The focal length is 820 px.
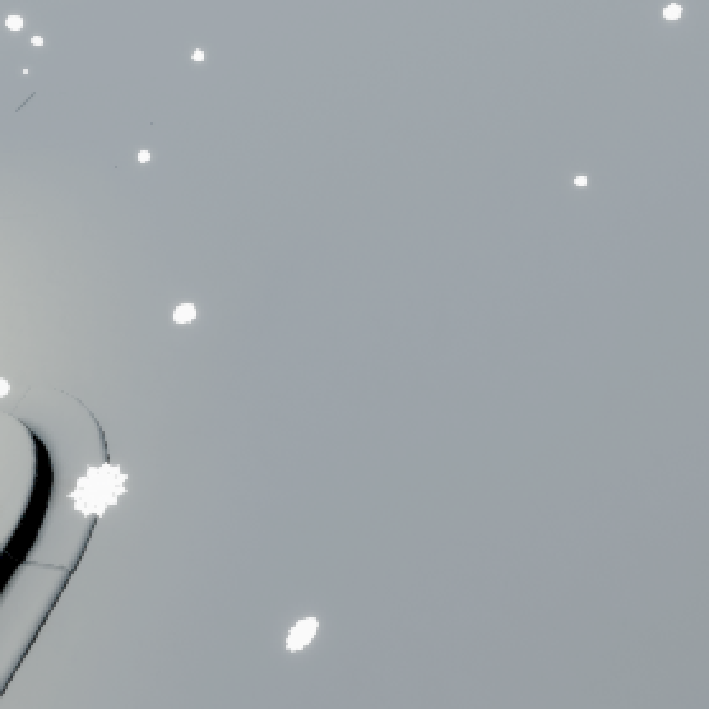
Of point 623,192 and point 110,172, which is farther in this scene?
point 110,172

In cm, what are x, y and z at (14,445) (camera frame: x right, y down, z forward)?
(-244, 64, 618)

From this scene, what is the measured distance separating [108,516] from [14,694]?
117 centimetres

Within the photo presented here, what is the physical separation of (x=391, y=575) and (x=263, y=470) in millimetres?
1273

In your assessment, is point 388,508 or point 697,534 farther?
point 388,508

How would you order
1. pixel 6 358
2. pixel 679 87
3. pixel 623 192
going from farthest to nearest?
pixel 6 358 > pixel 679 87 > pixel 623 192

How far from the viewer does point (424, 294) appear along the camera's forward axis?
6077mm

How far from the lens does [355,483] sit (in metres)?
5.15

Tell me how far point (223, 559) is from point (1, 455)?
82.1 inches

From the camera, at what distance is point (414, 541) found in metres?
4.71

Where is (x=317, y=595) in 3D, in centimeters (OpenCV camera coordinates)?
(-19, 135, 473)

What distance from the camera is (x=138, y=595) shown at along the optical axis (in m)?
5.22

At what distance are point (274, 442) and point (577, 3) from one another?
5.79m

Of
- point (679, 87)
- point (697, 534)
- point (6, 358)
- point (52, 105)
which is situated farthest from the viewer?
point (52, 105)

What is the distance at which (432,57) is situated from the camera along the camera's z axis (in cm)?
856

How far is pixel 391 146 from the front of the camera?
764 cm

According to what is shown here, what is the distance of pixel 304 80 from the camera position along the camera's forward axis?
9.26m

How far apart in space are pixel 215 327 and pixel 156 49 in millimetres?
6569

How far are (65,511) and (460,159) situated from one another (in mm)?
4226

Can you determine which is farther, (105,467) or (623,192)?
(623,192)

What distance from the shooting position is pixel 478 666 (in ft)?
13.5

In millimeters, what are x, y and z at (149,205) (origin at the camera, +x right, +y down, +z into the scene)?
(-2091, -1562, 8539)

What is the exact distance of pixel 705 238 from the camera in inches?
213
